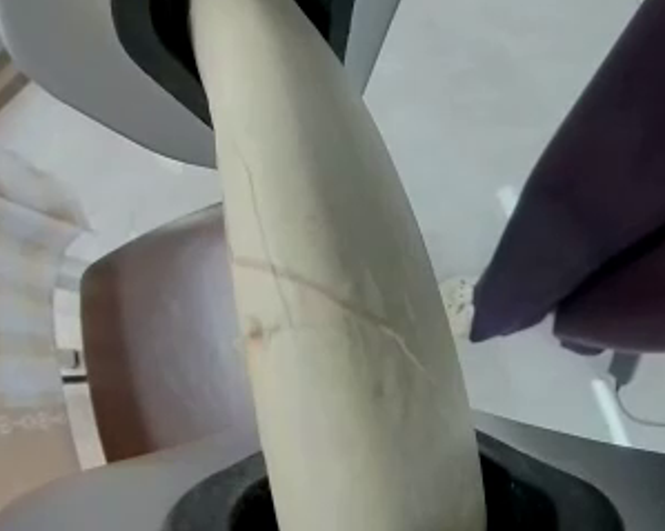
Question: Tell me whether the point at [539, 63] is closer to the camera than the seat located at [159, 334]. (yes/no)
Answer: No.

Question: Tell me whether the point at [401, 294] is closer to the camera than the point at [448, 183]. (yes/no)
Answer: Yes.

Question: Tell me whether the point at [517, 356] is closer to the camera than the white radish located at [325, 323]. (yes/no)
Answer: No.

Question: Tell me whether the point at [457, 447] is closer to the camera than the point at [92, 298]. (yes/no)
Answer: Yes.

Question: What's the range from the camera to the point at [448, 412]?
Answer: Looking through the camera, the point at [448, 412] is about 0.063 m away.

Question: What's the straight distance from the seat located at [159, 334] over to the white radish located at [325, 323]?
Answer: Measured in 3D, the distance from the seat located at [159, 334] to the white radish located at [325, 323] is 0.403 m.

